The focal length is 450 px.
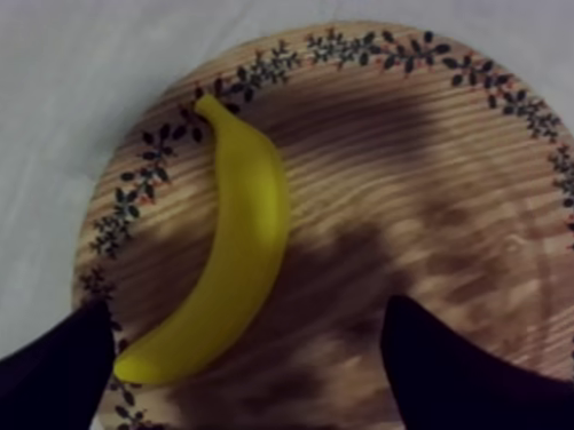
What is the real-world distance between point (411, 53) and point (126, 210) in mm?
170

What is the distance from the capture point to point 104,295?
0.708 ft

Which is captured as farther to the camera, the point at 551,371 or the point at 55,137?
the point at 55,137

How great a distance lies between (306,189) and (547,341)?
0.519 ft

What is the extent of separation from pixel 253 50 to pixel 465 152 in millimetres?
122

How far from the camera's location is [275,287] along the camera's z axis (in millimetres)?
220

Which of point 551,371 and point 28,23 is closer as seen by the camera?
point 551,371

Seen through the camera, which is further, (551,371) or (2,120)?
(2,120)

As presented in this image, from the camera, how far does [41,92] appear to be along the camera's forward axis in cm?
23.2

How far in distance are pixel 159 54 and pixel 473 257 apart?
0.202 metres

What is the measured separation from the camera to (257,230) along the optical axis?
0.628ft

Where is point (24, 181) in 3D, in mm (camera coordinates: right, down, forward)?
(-154, -20, 229)

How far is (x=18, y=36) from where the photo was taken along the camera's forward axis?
0.235m

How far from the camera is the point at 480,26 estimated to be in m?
0.226

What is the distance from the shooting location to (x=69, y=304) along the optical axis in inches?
8.82

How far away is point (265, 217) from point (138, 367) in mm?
93

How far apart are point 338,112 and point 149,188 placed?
10.3 centimetres

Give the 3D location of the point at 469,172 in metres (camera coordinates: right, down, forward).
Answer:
(0.095, -0.022, 0.218)

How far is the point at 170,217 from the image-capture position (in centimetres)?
21.9

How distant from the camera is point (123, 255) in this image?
217 mm

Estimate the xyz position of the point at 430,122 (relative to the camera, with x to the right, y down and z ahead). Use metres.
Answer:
(0.074, -0.047, 0.218)
